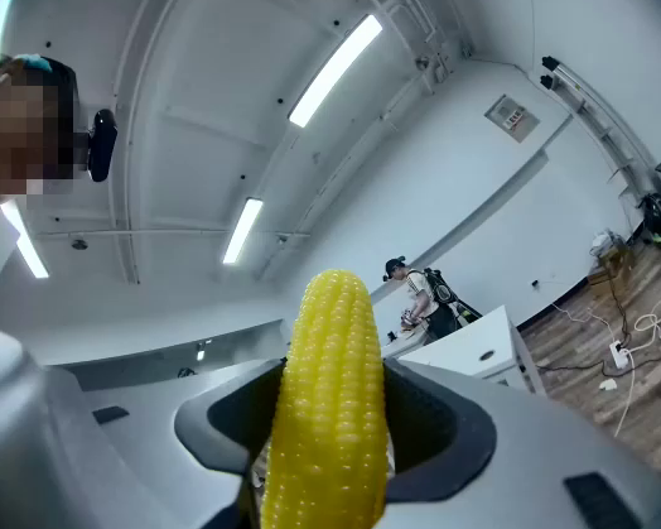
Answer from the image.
Between the spot at (x=240, y=241) and the spot at (x=211, y=306), the lens is nearest to the spot at (x=240, y=241).
Of the spot at (x=206, y=278) and the spot at (x=399, y=330), the one in front from the camera's view is the spot at (x=399, y=330).
Of the spot at (x=257, y=313) and the spot at (x=370, y=135), the camera is farther from the spot at (x=257, y=313).
